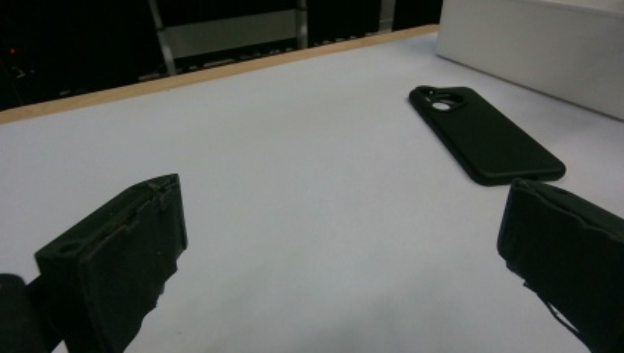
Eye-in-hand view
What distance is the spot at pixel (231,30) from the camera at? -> 163.5 centimeters
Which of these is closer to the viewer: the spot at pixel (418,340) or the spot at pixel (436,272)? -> the spot at pixel (418,340)
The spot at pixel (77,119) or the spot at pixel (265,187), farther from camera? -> the spot at pixel (77,119)
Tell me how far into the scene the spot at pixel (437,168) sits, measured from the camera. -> 26.5 centimeters
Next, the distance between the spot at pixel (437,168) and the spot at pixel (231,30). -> 164.4 centimeters
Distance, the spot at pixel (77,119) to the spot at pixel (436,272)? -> 37.0 centimeters
